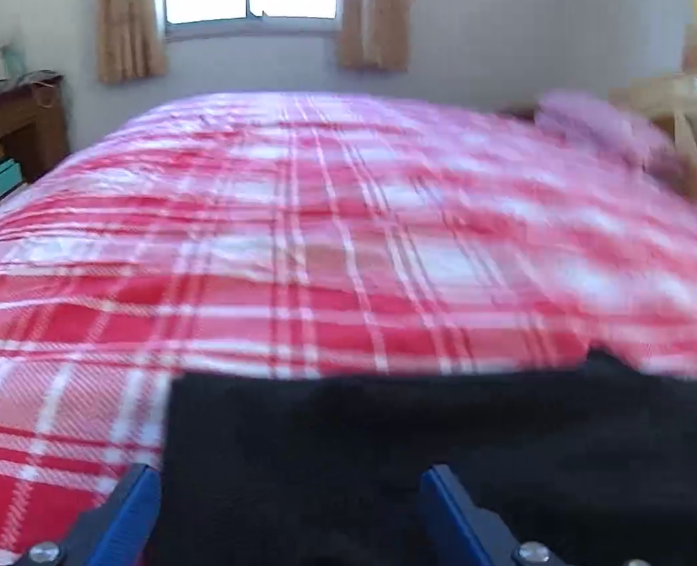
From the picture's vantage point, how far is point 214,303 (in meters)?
0.244

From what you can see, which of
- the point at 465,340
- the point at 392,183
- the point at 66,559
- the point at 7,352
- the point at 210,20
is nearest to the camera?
the point at 66,559

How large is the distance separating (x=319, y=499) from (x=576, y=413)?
14.6cm

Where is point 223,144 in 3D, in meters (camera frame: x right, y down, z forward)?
(-0.185, -0.224, 0.595)

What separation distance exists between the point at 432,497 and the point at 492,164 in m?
0.694

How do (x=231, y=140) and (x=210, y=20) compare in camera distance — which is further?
(x=210, y=20)

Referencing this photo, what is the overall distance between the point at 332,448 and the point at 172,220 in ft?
0.902

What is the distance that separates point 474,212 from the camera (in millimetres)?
451

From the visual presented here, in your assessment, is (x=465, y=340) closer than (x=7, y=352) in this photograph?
No

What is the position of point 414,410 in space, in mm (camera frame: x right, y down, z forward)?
(30, 54, 170)

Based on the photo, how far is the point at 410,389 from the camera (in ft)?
0.585

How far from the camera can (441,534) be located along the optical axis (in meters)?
0.086

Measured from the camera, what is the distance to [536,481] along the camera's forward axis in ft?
0.499

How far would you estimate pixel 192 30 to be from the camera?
184.2cm

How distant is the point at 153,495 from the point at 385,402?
0.105m

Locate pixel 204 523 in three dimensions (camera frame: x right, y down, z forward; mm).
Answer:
(-50, 84, 119)

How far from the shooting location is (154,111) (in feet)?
3.392

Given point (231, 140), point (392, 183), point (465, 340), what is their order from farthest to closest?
1. point (231, 140)
2. point (392, 183)
3. point (465, 340)

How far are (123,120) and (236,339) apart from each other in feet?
7.778

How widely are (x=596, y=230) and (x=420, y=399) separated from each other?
47.1 cm

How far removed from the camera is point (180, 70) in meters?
1.939

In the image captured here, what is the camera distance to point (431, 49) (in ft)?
6.728

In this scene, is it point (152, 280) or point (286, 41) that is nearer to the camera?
point (152, 280)
